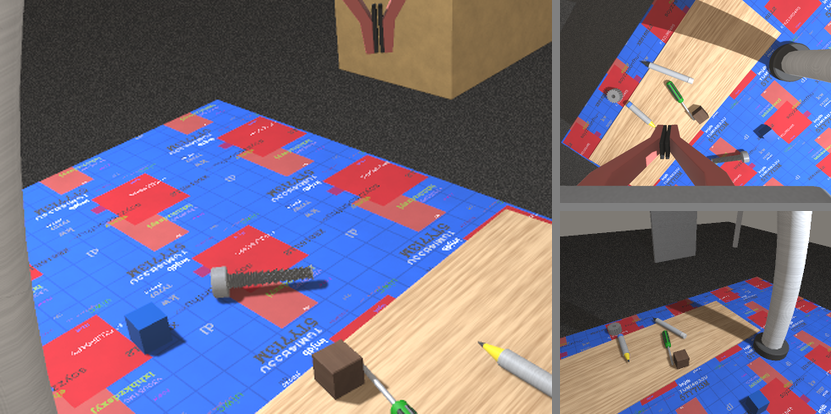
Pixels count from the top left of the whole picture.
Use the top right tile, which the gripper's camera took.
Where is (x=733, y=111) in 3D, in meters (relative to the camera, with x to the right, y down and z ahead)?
(0.100, 0.028, 0.465)

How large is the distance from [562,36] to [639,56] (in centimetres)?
94.1

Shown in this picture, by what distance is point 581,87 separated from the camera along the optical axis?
106.5 cm

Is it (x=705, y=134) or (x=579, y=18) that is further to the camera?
(x=579, y=18)

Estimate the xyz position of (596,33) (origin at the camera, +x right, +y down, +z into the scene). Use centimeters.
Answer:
(-61.5, -41.9, 98.9)

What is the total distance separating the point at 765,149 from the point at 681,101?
278 millimetres

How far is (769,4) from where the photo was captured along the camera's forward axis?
404 millimetres

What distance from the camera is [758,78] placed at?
44.6cm

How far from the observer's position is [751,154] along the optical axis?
0.500 meters

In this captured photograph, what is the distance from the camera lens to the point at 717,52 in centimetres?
42.0

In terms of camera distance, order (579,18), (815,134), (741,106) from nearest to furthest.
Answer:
1. (741,106)
2. (815,134)
3. (579,18)

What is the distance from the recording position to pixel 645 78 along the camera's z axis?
1.395ft

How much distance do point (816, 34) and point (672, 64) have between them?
0.348 meters

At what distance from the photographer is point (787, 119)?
47.8 cm

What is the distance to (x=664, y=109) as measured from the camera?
449mm

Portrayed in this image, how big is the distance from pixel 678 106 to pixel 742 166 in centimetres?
26.0

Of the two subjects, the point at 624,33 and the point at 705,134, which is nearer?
the point at 705,134
